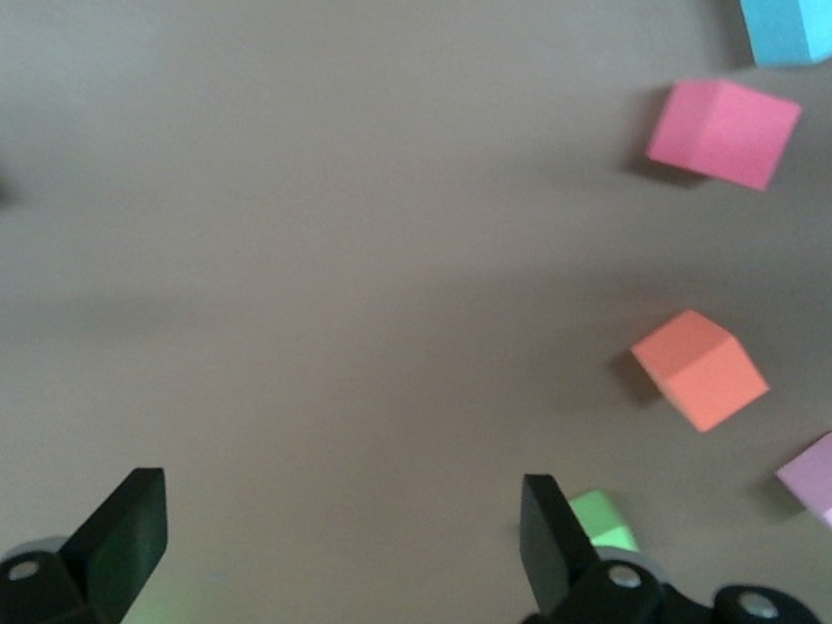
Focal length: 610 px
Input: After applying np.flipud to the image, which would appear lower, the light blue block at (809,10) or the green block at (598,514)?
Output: The light blue block
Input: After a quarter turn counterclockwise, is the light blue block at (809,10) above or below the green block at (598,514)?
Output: Above
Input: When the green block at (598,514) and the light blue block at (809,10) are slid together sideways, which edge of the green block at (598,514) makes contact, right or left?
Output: Right
